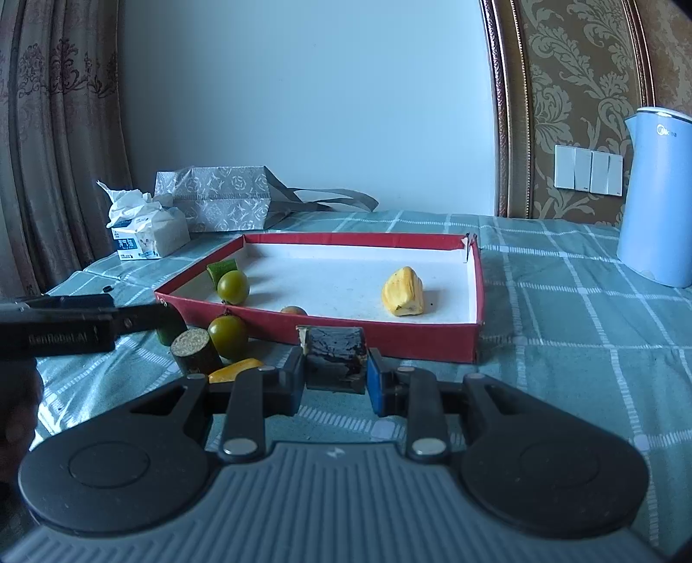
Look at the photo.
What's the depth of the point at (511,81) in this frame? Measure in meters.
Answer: 0.480 meters
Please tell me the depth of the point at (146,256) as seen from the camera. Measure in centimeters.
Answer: 52.0 centimeters
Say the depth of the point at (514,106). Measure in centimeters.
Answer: 50.1 centimeters
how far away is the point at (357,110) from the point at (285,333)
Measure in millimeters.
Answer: 642 millimeters
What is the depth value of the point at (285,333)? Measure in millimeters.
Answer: 259 millimeters
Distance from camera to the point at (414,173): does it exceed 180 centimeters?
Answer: no
